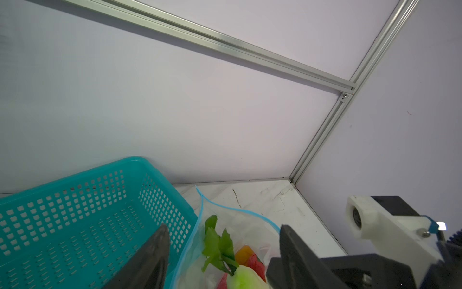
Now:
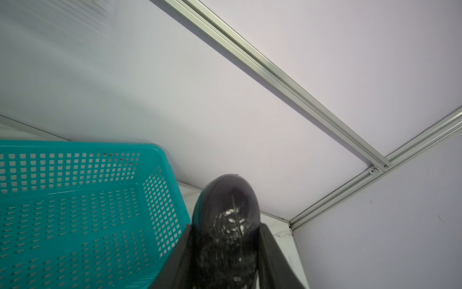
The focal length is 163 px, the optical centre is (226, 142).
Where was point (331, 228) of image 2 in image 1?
[326, 165]
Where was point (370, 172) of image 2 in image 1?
[341, 100]
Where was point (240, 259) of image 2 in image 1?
moved
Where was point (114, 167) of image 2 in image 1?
[102, 193]
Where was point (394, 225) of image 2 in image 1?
[375, 137]
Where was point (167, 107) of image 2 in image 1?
[131, 115]
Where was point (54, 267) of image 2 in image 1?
out of view
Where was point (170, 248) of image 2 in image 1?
[182, 240]
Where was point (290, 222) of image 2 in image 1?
[290, 177]
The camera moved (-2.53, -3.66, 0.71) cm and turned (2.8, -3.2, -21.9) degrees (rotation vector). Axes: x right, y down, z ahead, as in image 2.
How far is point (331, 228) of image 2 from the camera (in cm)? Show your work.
Same point in image 1: (326, 165)
Lens distortion: small, but non-square pixels can throw off triangulation
Estimated depth: about 58.9 cm
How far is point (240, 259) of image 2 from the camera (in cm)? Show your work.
Same point in image 1: it moved, so can't triangulate
Estimated depth: about 7.1 cm
